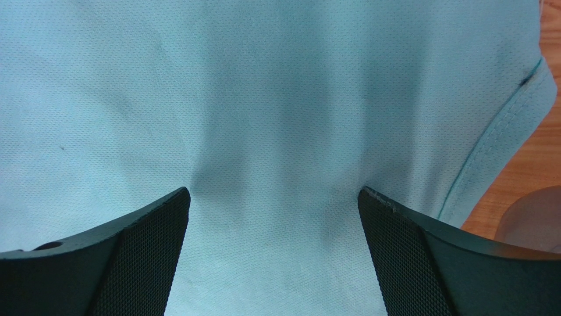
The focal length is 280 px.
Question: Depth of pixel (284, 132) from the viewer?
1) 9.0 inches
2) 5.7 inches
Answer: 2

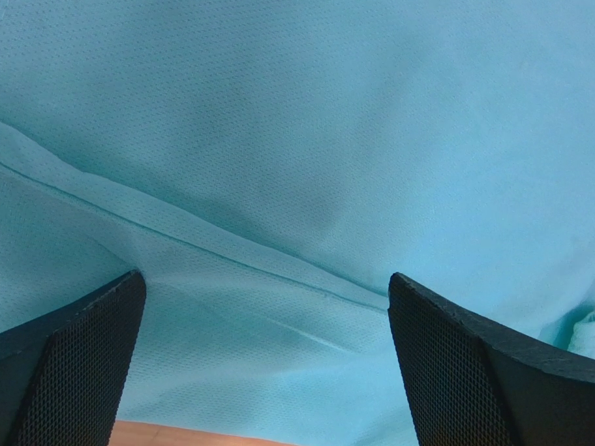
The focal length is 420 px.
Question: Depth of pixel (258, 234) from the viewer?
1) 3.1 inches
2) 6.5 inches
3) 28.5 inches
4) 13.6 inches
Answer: 2

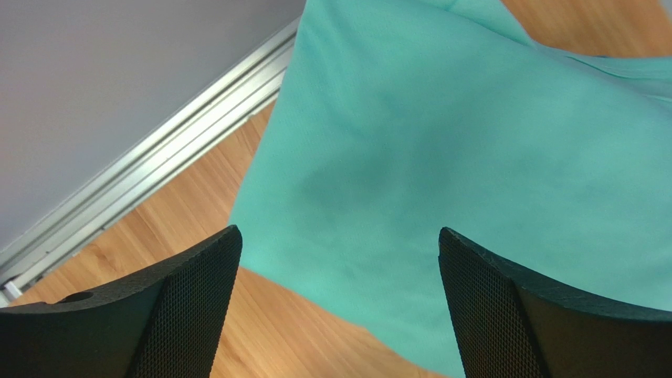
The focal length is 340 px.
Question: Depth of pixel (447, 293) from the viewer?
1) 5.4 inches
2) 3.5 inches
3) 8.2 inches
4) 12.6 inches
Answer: 1

